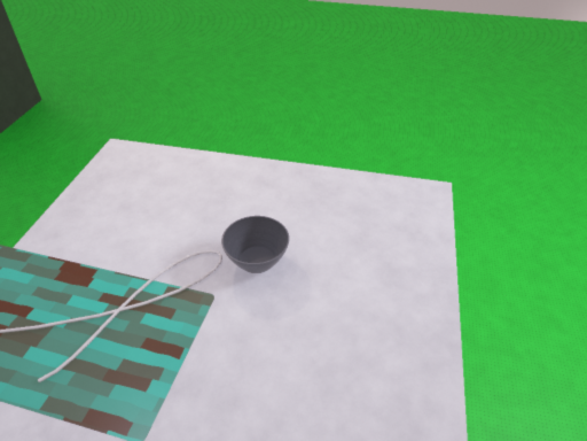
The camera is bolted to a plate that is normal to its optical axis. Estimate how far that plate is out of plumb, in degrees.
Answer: 43
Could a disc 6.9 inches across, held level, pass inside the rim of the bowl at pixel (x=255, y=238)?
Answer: No.
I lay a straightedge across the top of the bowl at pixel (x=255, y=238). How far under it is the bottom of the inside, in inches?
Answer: 2.2
